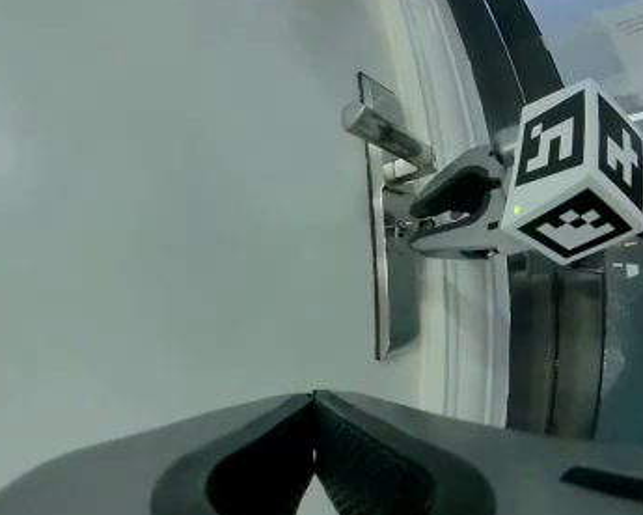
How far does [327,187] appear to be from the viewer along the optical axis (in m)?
0.26

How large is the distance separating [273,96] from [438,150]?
9.10 inches

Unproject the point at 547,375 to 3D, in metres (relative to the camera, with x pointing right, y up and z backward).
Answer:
(0.468, -0.243, -0.474)

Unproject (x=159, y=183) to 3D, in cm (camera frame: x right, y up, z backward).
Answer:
(-10.5, 4.8, -16.3)

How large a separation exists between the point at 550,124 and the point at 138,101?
262mm

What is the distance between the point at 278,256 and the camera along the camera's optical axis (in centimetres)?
21.8

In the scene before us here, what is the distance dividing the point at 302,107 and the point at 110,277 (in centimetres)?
21.6

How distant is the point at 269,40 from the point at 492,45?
0.68 meters

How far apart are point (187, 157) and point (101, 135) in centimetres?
5.9

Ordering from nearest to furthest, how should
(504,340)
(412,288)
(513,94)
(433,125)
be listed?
(412,288) → (433,125) → (504,340) → (513,94)

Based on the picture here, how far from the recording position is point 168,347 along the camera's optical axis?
0.519 feet

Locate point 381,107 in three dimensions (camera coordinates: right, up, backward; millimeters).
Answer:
(75, 184, -320)

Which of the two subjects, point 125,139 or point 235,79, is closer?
point 125,139

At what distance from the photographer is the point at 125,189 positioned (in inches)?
5.87

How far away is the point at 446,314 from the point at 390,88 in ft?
1.00

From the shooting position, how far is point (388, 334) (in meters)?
0.28

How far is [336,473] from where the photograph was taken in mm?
88

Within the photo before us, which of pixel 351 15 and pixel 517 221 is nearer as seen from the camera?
pixel 517 221

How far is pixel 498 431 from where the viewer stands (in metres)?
0.07

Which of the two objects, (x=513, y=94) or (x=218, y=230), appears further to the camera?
(x=513, y=94)

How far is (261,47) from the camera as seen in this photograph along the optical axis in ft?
0.73

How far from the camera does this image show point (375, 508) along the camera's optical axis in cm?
6.9

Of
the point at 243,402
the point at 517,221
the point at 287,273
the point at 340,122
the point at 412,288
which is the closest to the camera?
the point at 517,221
